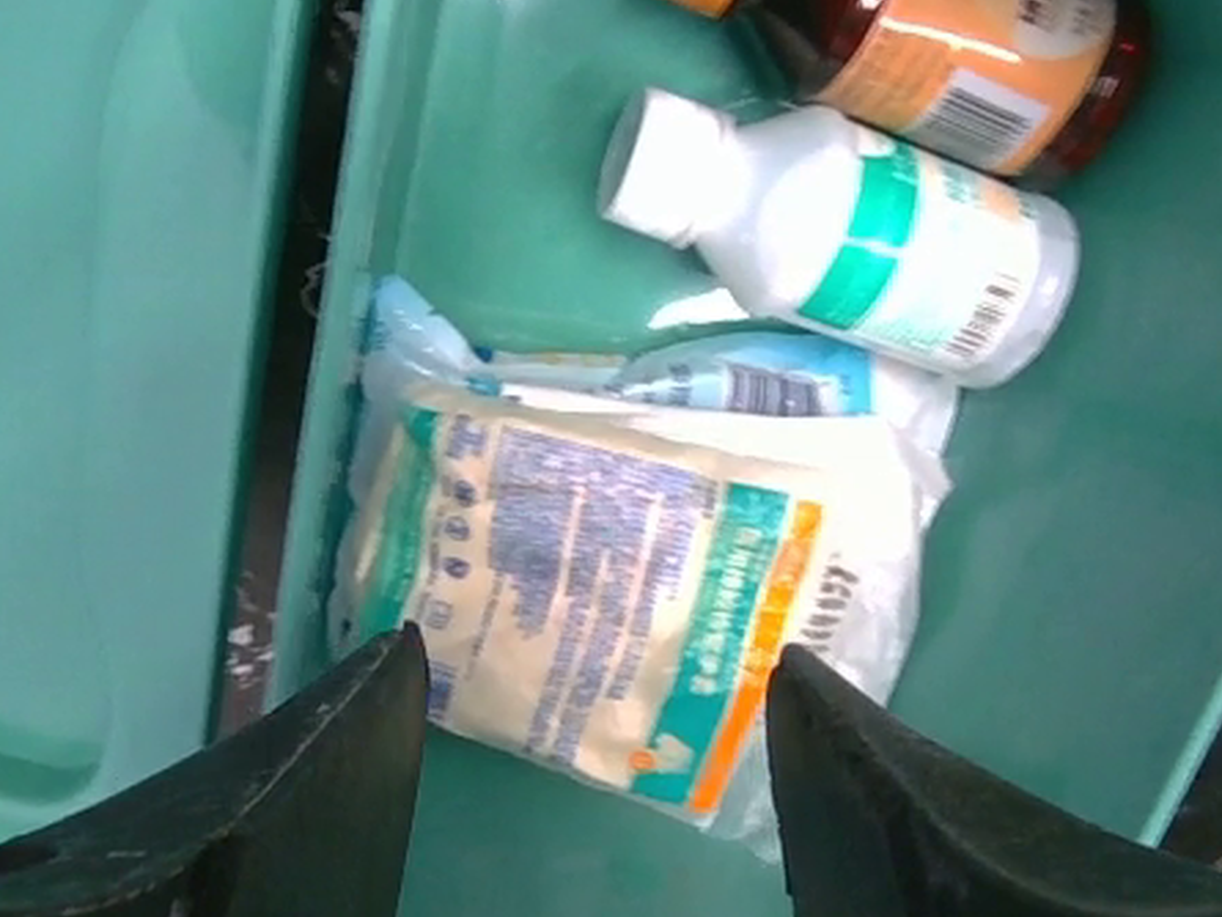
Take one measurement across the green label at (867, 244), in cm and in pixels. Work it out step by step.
Physical size ≈ 3.9 cm
Edge pixels: (833, 325), (908, 148)
Apparent size = √((908 − 833)² + (325 − 148)²) = 192 px
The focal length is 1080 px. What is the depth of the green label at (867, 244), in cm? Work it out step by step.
Depth = focal length × physical size / apparent size = 1080 × 3.9 / 192 = 21.9 cm
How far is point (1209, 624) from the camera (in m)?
0.184
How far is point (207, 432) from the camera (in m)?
0.146
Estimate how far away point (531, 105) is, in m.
0.241
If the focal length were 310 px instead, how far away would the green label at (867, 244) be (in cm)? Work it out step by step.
Depth = focal length × physical size / apparent size = 310 × 3.9 / 192 = 6.3 cm
